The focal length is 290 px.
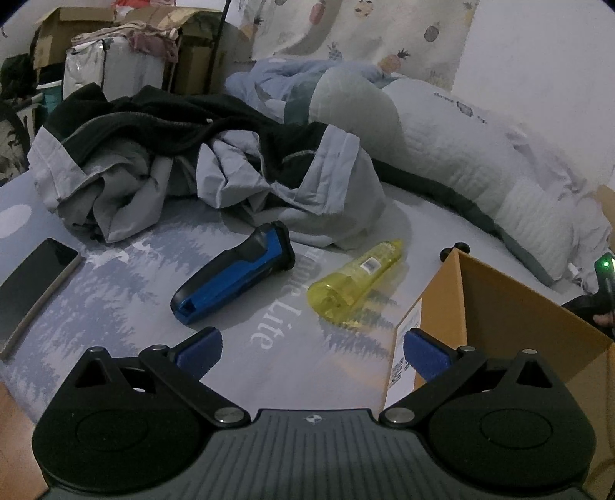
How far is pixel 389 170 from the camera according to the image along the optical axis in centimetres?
61.1

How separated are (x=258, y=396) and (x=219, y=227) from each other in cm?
22.2

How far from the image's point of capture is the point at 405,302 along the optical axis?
1.092ft

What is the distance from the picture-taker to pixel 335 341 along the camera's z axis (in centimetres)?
26.1

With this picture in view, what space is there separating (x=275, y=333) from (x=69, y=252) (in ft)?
0.817

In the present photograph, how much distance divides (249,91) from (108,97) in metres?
0.532

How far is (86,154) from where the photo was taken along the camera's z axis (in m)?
0.232

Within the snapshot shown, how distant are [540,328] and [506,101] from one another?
124.8 centimetres

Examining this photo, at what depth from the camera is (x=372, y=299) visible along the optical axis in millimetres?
319

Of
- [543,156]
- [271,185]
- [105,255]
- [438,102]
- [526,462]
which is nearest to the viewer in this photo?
[526,462]

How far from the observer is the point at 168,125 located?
328mm

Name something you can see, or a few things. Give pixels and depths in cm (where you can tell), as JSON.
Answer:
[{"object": "open orange box", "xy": [500, 307], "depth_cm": 23.0}, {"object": "yellow bottle", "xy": [354, 280], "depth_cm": 28.3}, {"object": "blue shaver", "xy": [235, 277], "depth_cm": 24.7}, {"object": "phone", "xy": [35, 280]}]

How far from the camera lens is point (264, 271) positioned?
0.275 meters

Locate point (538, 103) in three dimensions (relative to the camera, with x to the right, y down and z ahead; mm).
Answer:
(1034, -748, 878)

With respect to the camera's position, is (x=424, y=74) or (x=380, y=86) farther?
(x=424, y=74)

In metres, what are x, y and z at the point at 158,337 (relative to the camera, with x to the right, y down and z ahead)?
(-0.134, 0.062, 0.212)

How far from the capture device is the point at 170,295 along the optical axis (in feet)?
0.816

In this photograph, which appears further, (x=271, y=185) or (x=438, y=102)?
(x=438, y=102)
